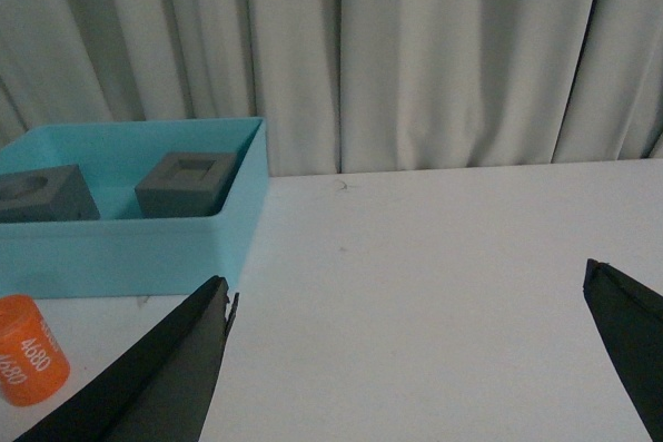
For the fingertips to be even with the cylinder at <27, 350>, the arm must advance 152 millimetres.
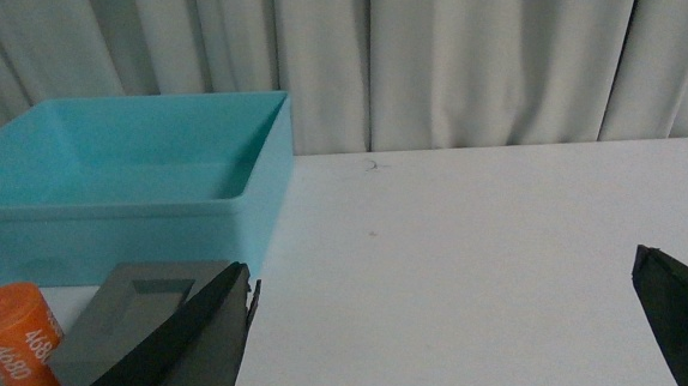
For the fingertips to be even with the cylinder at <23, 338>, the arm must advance 149 millimetres.
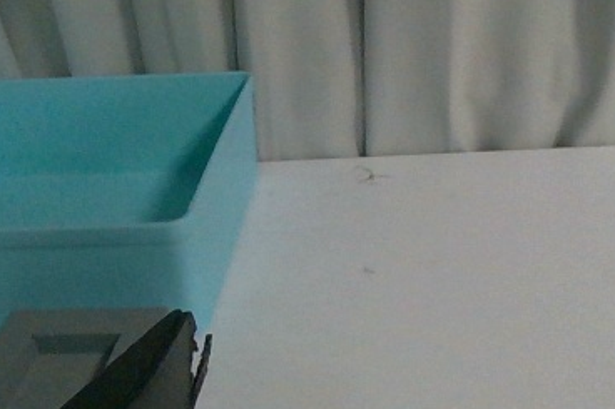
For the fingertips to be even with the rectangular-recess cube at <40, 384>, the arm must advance 164 millimetres.
